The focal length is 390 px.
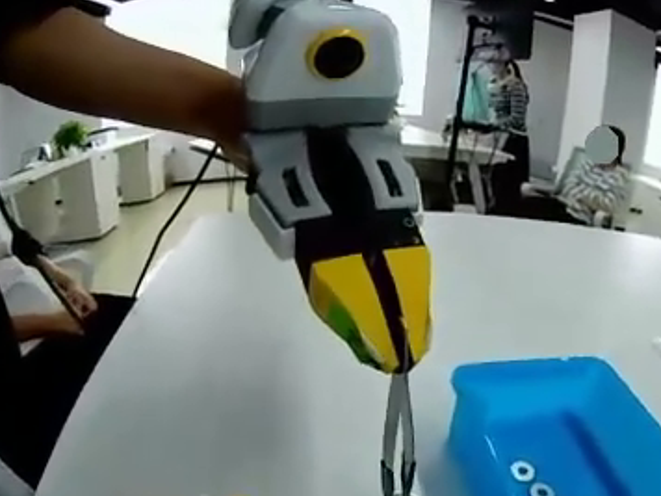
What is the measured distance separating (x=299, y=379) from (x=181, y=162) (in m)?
4.490

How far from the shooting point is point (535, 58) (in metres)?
3.633

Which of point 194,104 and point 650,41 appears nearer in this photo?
point 194,104

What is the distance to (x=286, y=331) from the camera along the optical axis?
349 mm

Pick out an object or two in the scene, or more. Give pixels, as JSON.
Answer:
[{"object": "tweezers", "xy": [400, 435]}]

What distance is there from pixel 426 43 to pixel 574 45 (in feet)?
5.543

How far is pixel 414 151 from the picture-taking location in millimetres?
2127

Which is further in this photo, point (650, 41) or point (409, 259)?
point (650, 41)

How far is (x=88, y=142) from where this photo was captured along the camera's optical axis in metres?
3.224

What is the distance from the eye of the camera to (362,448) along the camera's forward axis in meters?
0.221

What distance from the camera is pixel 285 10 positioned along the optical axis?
0.155m

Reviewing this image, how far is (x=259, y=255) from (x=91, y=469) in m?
0.354

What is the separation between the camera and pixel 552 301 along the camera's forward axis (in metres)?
0.411

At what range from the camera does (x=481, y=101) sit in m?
1.725

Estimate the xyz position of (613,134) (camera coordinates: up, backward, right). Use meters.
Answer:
(0.729, -1.719, 1.506)

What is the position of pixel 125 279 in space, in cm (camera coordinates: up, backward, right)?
(-12.9, -217.2, -125.7)

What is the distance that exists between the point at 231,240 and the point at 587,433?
1.676 feet

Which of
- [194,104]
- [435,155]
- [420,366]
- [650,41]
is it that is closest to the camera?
[194,104]
